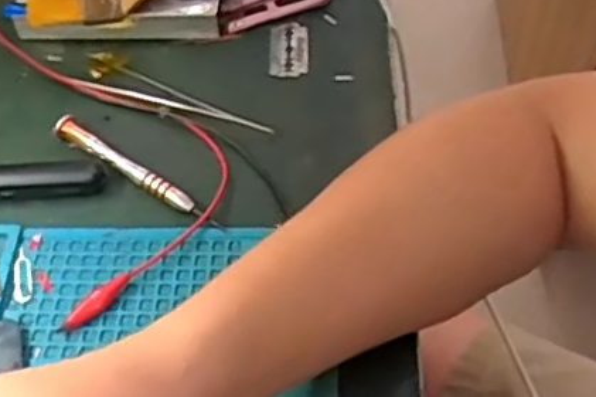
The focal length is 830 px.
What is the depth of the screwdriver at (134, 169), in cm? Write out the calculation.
Edge pixels: (56, 121), (198, 215)
True size across the view ≈ 9.0 cm
Size in the image = √((198 - 56)² + (215 - 121)²) = 170 px
Distance from the camera = focal length · true size / size in the image = 830 · 9.0 / 170 = 43.9 cm
